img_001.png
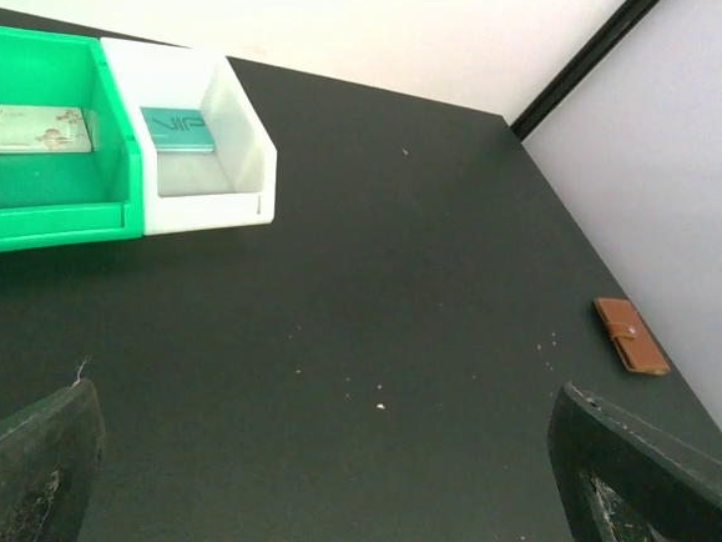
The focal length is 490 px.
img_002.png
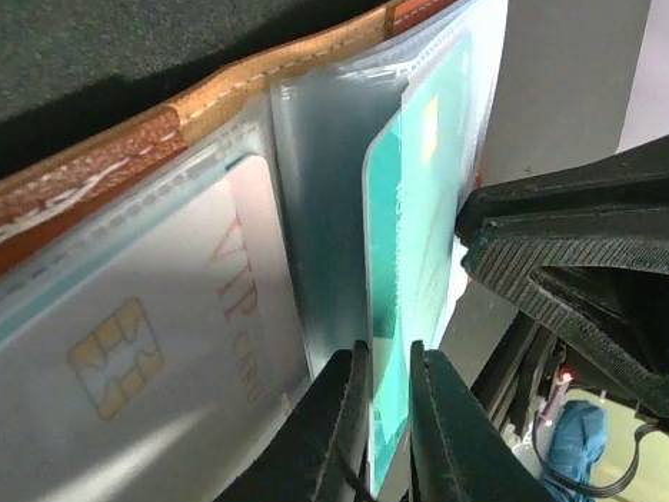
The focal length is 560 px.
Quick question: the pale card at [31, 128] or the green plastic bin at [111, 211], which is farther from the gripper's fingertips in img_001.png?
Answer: pale card
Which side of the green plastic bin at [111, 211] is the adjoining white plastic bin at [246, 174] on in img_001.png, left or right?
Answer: right
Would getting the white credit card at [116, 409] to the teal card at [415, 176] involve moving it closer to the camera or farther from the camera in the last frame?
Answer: farther
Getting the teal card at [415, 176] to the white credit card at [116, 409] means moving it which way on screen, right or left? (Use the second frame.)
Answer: left
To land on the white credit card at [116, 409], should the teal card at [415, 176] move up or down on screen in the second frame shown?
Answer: down
